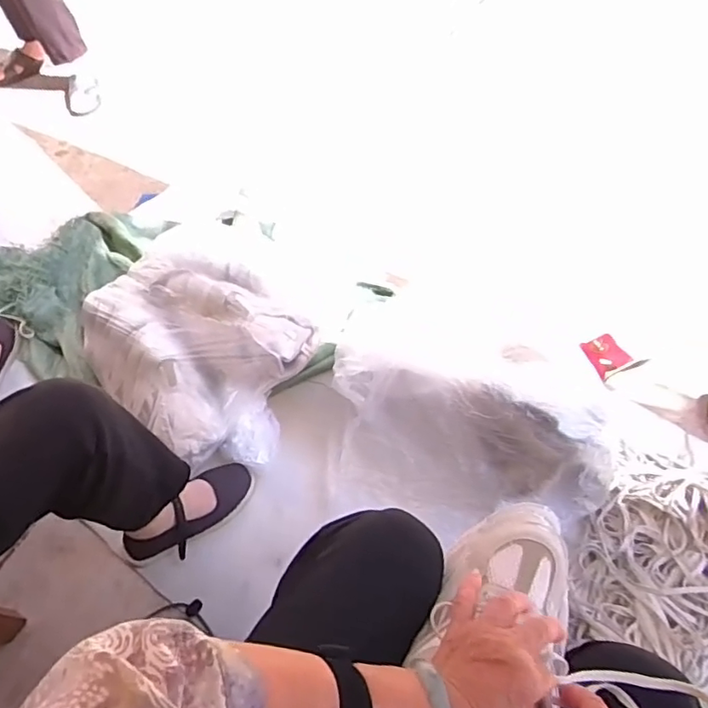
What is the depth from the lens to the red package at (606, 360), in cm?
111.4
